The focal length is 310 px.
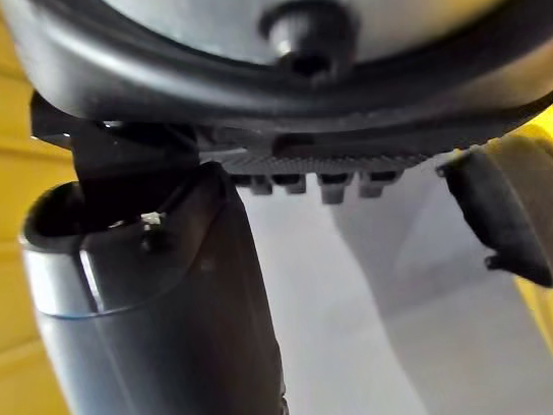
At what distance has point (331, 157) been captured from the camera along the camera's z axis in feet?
0.25

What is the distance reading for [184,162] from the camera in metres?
0.07

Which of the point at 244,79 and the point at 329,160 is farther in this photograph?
the point at 329,160

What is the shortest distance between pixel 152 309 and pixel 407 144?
65mm

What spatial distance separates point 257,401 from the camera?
0.08 metres

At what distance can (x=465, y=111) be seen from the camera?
0.193 feet

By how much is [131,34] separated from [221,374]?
7.1 centimetres

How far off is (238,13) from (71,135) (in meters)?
0.04

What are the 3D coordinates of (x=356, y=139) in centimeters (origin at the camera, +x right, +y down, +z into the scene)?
(1.8, -1.5, 6.9)

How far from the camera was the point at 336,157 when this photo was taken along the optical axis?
0.255 ft

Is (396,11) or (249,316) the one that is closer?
(396,11)

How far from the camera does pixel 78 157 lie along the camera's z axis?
0.07 meters

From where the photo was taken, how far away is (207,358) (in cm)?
6.9

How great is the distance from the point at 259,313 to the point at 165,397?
3.2cm

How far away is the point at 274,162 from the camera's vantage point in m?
0.08

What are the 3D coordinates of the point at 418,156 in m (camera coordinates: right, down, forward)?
(0.035, -0.013, 0.076)

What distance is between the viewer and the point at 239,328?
0.08 m

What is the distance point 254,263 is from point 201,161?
0.111 feet

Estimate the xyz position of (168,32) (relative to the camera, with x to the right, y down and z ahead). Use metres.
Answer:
(-0.018, -0.028, 0.052)

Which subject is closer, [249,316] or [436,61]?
[436,61]

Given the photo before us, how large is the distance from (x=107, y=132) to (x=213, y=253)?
3.4cm
